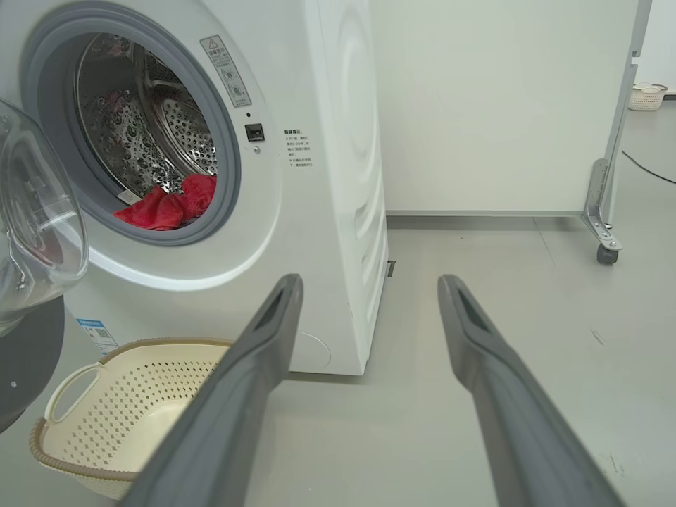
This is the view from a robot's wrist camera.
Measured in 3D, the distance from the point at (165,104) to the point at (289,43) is 460 millimeters.
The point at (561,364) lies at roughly 582 millimeters from the camera.
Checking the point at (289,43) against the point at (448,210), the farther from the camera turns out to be the point at (448,210).
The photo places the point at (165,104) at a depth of 731 millimeters.
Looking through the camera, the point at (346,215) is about 505 millimeters away.
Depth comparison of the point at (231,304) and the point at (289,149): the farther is the point at (231,304).
